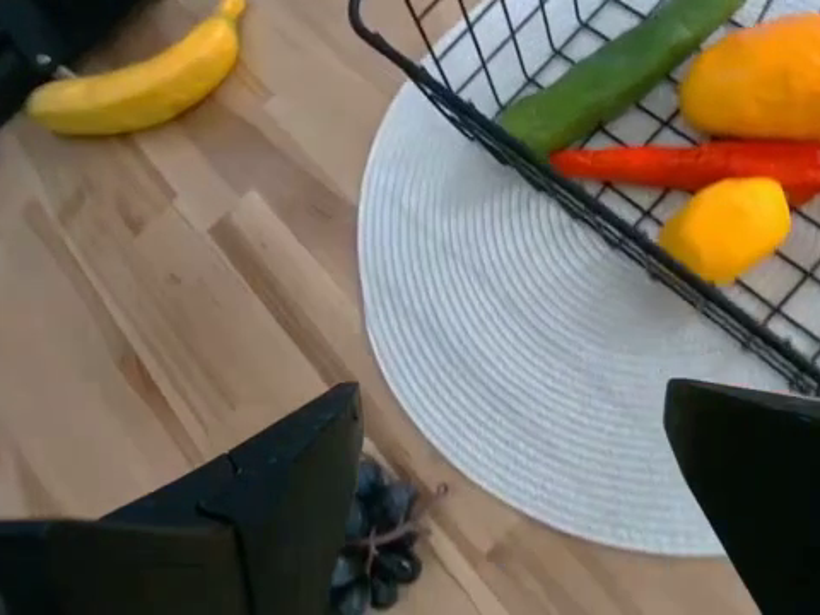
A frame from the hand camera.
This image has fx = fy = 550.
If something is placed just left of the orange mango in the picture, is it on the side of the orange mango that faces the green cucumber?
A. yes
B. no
A.
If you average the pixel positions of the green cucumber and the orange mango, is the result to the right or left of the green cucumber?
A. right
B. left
A.
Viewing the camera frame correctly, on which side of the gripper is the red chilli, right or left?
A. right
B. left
A.
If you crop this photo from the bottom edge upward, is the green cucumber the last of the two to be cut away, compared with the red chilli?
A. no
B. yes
B.
